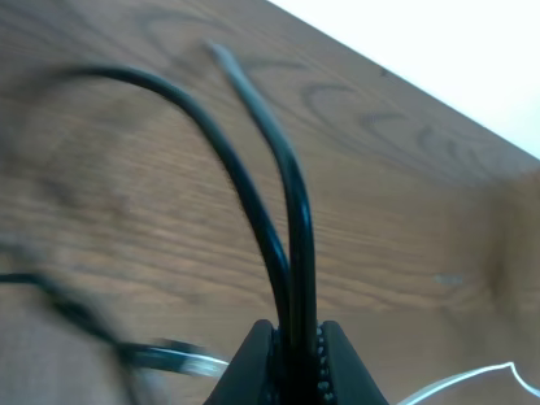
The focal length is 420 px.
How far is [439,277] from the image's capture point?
613mm

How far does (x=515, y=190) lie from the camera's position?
0.84 meters

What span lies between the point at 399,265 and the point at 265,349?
51.5 cm

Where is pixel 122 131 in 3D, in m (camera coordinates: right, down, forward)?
(-0.124, -0.060, 0.364)

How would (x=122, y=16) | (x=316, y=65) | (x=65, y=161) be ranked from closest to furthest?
1. (x=65, y=161)
2. (x=122, y=16)
3. (x=316, y=65)

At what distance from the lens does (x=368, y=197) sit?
544mm

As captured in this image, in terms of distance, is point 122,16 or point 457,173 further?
point 457,173

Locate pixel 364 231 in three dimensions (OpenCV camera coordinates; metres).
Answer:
(0.120, 0.037, 0.528)

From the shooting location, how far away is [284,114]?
481 millimetres

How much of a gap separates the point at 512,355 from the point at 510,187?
33.0 cm

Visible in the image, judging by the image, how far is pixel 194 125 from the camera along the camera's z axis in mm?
406

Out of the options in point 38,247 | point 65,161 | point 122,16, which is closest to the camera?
point 38,247

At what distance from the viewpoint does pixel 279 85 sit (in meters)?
0.48

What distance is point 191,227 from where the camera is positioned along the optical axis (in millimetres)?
386

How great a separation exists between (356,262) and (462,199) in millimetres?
303

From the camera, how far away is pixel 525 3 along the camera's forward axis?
0.48 m

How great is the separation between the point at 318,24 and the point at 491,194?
0.48 metres

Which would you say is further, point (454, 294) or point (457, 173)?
point (457, 173)

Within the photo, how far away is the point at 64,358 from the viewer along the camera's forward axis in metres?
0.31

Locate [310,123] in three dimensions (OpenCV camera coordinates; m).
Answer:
(0.050, -0.094, 0.504)

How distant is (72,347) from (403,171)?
0.47 m

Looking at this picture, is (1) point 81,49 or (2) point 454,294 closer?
(1) point 81,49

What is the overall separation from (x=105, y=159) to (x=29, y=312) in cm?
12.6
